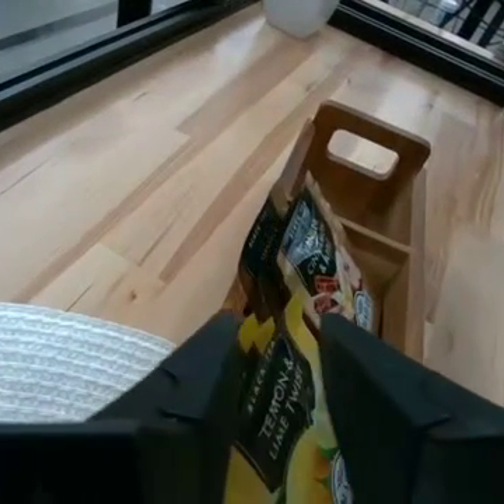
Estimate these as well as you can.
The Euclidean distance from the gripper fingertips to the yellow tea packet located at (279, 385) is 1.1 in.
